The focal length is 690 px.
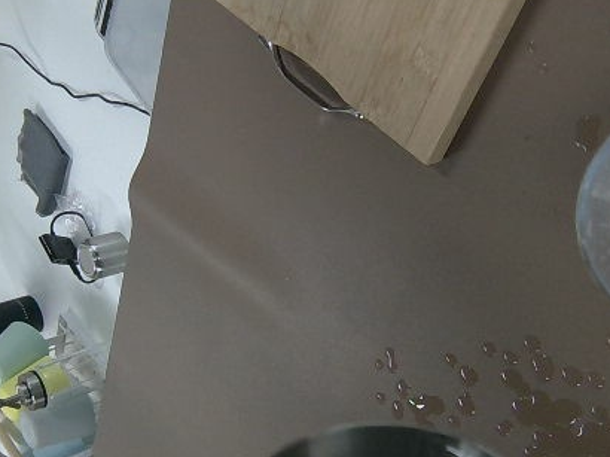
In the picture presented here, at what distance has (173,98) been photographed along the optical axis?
2.074ft

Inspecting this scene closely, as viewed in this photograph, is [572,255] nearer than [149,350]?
Yes

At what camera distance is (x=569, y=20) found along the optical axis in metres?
0.372

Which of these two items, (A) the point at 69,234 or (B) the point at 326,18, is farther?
(A) the point at 69,234

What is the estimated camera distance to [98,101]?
921mm

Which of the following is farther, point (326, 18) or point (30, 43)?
point (30, 43)

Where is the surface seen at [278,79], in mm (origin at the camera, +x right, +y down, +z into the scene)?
(-20, -112, 533)

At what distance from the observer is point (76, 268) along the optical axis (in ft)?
3.350

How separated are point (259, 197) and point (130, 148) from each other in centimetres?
37.4

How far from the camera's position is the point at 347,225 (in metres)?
0.516

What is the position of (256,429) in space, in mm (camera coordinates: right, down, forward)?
(-47, 193, 655)

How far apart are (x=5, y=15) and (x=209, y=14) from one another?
0.624m

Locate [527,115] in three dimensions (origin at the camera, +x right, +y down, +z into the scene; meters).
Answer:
(0.127, -0.065, 0.398)

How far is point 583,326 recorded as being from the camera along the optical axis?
0.399 m

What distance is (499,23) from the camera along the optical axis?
1.258 feet

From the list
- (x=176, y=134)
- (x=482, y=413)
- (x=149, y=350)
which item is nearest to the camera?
(x=482, y=413)

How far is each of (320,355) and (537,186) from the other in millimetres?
243

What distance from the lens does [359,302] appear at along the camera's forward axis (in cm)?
52.4

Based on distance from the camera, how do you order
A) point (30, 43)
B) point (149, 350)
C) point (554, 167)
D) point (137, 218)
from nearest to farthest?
point (554, 167)
point (137, 218)
point (149, 350)
point (30, 43)

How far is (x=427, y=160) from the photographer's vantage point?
0.433 m

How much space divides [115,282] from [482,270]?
0.682 m

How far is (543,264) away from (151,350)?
48.6cm

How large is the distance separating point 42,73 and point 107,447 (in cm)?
53.4
